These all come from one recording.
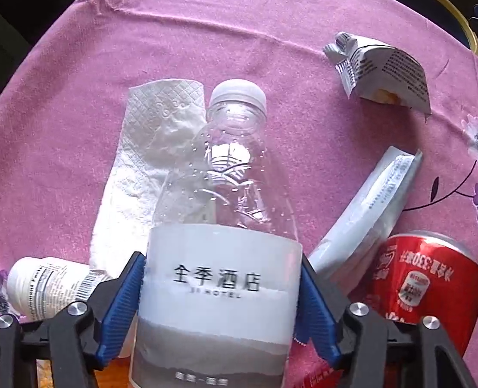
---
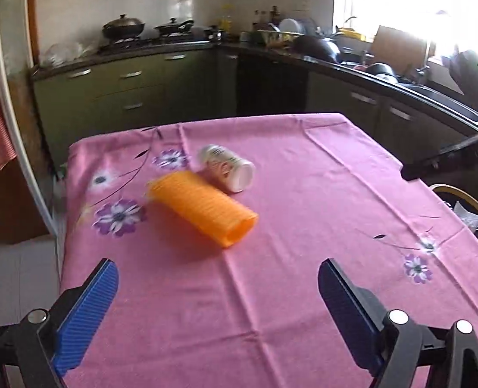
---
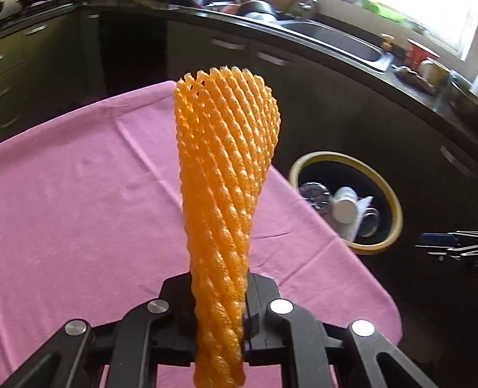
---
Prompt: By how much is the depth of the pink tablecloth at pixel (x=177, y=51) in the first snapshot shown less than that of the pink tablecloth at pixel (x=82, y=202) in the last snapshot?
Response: 11.8 cm

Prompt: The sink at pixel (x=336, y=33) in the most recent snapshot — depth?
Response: 88.9 cm

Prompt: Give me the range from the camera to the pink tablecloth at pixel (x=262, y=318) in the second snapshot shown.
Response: 22.4 cm

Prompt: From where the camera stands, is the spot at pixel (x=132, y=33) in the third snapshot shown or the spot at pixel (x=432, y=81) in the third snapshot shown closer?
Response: the spot at pixel (x=432, y=81) in the third snapshot shown

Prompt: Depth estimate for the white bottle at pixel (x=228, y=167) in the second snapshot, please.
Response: 35.4 cm

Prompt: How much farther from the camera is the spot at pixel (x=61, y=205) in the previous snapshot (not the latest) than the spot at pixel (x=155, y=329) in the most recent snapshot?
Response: 126.2 cm

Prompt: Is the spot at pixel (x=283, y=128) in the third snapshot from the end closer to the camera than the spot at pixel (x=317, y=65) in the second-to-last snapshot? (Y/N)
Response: Y

